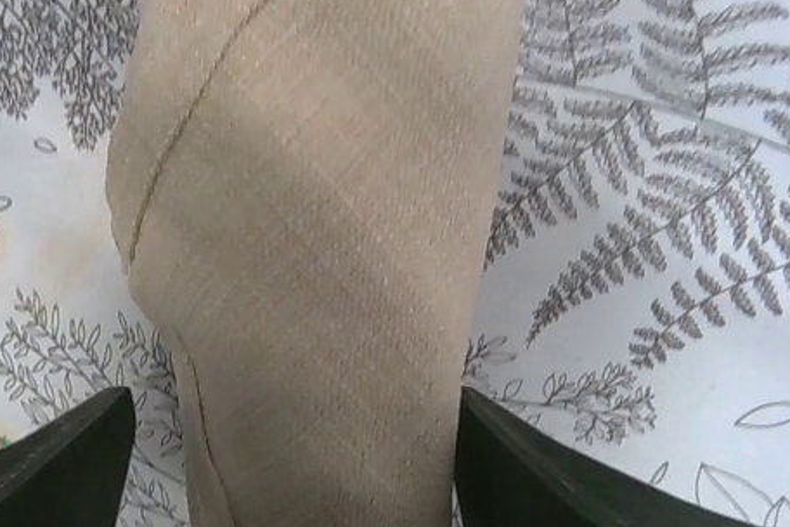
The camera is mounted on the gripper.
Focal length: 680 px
the tan napkin at pixel (x=307, y=148) distance from fingertips: 6.4 centimeters
